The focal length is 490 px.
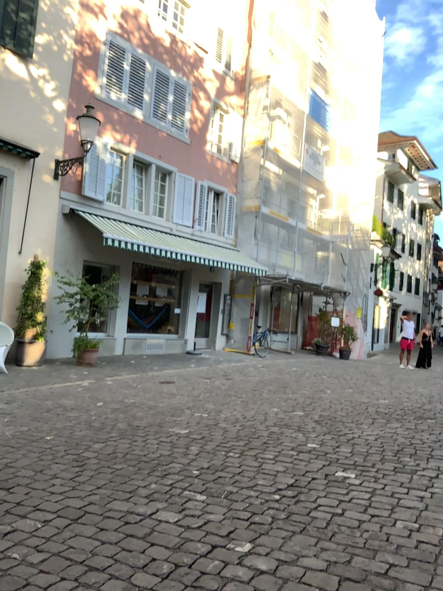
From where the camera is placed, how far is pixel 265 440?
4.57 meters

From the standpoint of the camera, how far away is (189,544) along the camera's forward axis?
258 centimetres

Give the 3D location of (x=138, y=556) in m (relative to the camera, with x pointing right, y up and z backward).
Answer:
(-0.41, -1.33, -2.46)

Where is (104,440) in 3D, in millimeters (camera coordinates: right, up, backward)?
(-1056, -1372, -4453)

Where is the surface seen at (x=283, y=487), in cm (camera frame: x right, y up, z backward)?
(44, -138, -344)

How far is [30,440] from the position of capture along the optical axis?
14.4 ft

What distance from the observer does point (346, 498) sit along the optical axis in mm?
3248

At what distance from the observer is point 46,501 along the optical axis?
318 cm

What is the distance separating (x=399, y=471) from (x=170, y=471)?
1777 mm

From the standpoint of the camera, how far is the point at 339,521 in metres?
2.88

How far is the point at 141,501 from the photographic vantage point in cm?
318

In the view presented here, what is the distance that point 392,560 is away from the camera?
94.2 inches

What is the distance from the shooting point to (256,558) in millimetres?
2420

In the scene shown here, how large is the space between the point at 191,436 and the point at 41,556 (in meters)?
2.28
